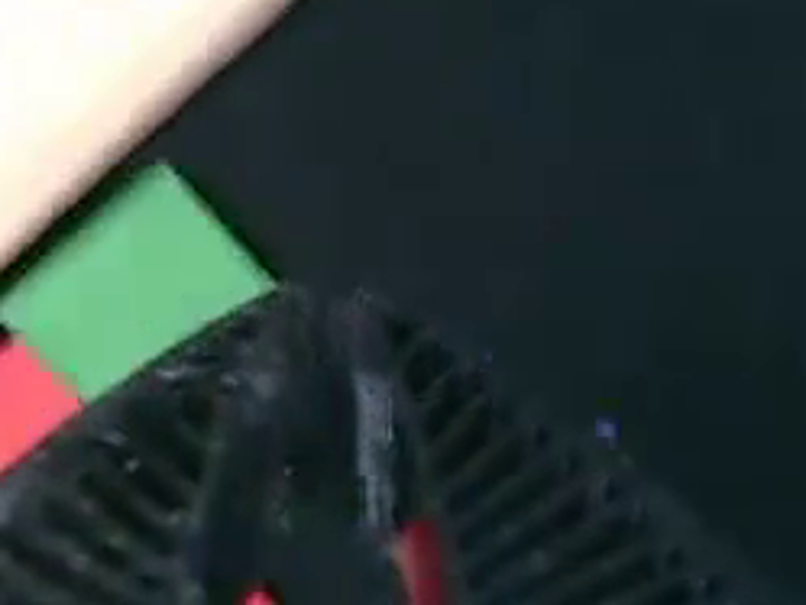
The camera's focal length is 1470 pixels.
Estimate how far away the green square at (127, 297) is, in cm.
23.4
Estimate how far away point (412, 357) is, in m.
0.121
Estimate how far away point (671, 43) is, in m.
0.271
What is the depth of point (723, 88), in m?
0.274
